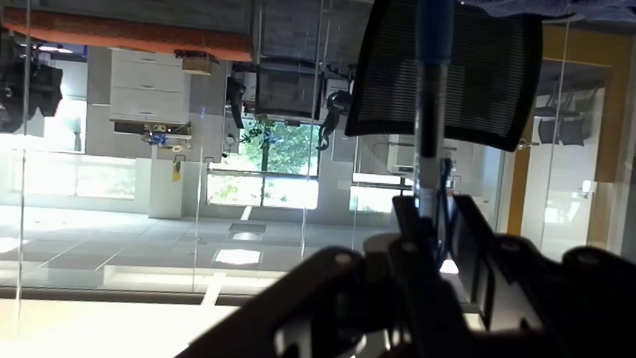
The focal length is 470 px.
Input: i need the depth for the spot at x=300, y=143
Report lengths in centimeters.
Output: Around 495.3 centimeters.
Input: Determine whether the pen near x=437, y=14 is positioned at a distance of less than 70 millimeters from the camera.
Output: No.
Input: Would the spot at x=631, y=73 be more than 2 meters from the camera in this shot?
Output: Yes.
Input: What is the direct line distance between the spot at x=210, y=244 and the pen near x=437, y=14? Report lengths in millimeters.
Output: Around 4709 millimeters.
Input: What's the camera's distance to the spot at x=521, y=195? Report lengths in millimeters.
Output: Around 4007 millimeters.
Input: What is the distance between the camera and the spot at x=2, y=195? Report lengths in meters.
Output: Around 4.787 meters.
